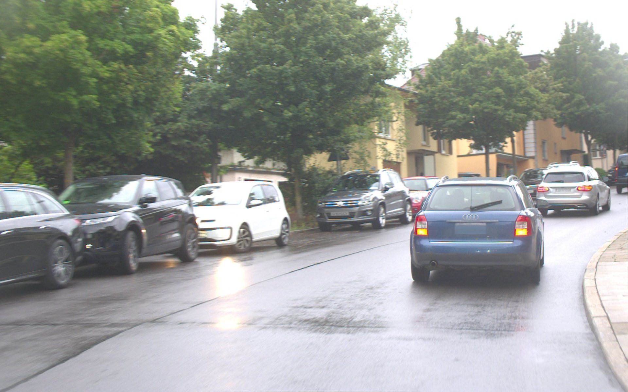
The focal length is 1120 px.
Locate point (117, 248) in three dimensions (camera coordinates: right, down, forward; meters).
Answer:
(-3.01, 0.87, 17.37)

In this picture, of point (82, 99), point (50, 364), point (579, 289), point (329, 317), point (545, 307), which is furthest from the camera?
point (82, 99)

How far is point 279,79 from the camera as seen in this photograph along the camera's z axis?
31.1 metres

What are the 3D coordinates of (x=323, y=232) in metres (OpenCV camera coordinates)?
(0.30, 1.09, 30.08)

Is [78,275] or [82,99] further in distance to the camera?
[82,99]

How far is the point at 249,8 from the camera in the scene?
34721 mm

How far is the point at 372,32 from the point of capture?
33477 millimetres

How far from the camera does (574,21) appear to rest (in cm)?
7361

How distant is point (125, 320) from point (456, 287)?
483cm

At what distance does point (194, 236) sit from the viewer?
2009cm

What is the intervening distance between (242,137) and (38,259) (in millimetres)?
19108

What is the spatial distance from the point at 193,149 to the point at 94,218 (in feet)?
48.2

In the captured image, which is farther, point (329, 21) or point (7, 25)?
point (329, 21)

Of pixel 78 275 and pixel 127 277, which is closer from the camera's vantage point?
pixel 78 275

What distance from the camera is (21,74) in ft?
65.7

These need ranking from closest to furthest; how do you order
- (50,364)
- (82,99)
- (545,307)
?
(50,364) → (545,307) → (82,99)

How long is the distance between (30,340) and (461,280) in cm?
692

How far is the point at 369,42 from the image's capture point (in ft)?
109

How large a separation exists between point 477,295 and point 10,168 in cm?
1661

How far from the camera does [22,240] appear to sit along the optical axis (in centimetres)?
1443

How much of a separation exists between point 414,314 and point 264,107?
1995 centimetres

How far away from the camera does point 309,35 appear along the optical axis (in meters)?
32.0

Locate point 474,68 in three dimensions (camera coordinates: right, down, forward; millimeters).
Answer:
(7715, -5869, 53296)
